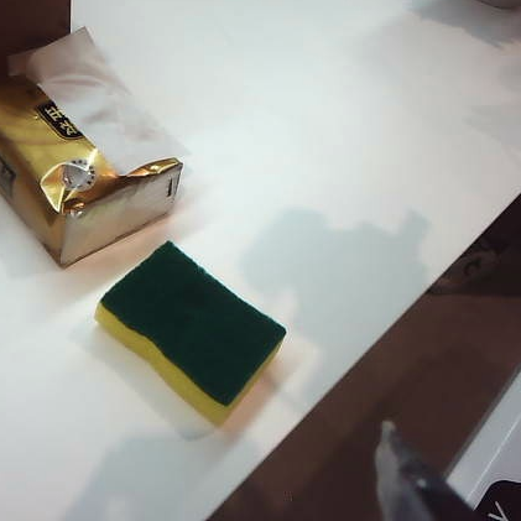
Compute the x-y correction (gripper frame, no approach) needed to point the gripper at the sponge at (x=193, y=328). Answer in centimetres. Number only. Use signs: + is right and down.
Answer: -0.6, 14.6
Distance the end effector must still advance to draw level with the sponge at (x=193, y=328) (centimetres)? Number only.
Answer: 21.0
